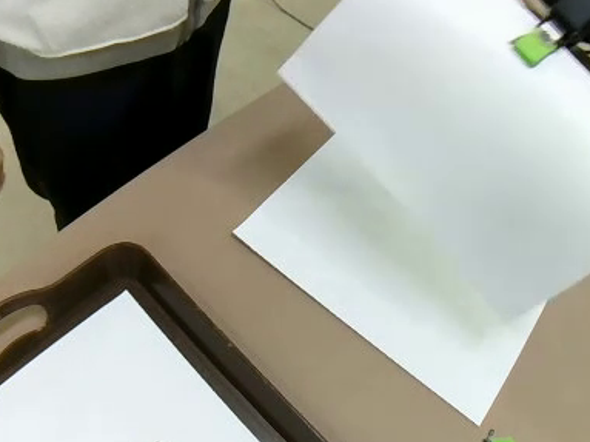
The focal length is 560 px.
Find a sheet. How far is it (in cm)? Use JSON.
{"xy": [330, 230], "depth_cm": 55.1}
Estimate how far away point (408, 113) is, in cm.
42.3
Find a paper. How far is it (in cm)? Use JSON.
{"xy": [521, 168], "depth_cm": 41.0}
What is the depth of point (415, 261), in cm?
55.6
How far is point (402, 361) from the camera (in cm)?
50.9
